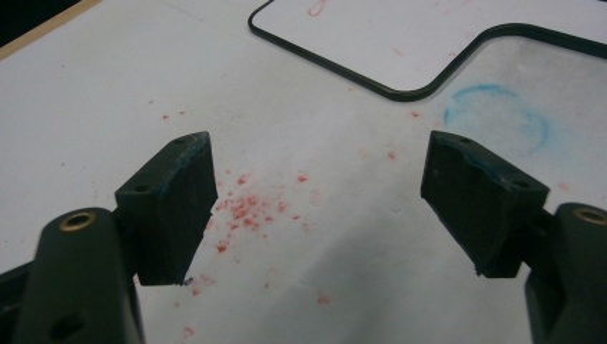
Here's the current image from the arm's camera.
How far away from the viewer does the spot at pixel [151, 95] sit? (in metres) -> The spot at pixel [151, 95] sits about 0.22 m away.
Length of the straight line joining the spot at pixel [151, 95] and the spot at pixel [405, 311]? (in metres) -> About 0.21 m apart.
The spot at pixel [375, 207] is how far from the camera? (in metres) -> The spot at pixel [375, 207] sits about 0.14 m away.
